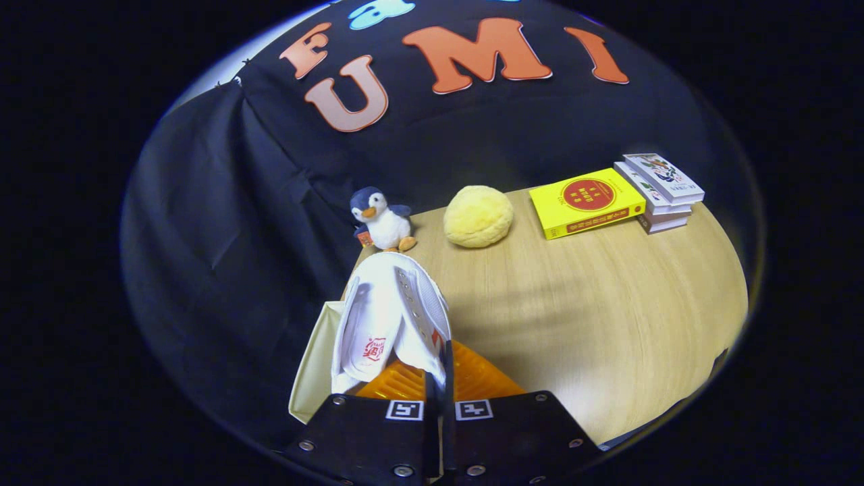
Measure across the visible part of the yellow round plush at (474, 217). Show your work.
Actual size ~ 15.2 cm
Edges: (443, 217), (513, 217)
Size in pixels = 513 - 443 = 70 px
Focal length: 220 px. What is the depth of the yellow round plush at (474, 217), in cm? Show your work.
Distance = focal length * actual size / size in pixels = 220 * 15.2 / 70 = 47.8 cm
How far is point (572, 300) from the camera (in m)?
0.332
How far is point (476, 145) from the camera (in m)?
0.594
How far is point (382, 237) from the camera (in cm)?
57.1
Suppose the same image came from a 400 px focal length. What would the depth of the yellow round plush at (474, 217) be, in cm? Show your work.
Distance = focal length * actual size / size in pixels = 400 * 15.2 / 70 = 86.9 cm
